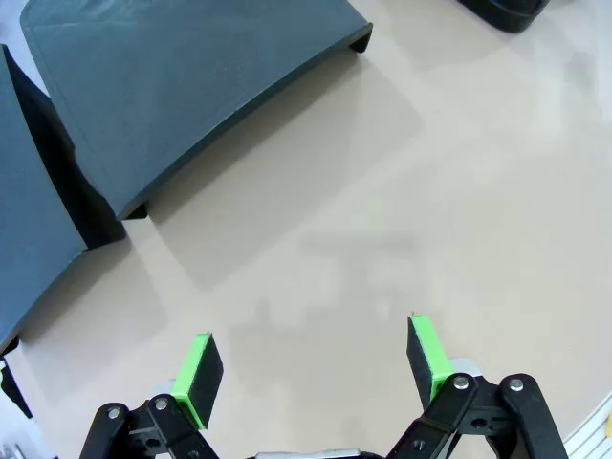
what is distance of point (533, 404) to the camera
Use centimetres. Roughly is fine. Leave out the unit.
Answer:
8
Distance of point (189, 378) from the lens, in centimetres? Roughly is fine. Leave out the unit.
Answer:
11
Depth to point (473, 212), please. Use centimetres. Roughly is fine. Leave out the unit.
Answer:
23
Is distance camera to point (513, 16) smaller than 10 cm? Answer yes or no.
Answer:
No
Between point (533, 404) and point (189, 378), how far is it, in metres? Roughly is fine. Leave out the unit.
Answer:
0.12
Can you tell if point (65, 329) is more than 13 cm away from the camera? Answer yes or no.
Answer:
Yes
